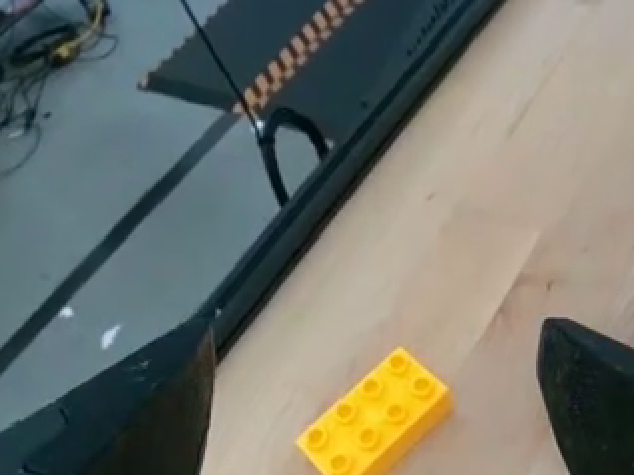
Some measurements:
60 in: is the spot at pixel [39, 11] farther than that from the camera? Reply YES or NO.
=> YES
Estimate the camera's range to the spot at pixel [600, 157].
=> Maybe 0.36 m.
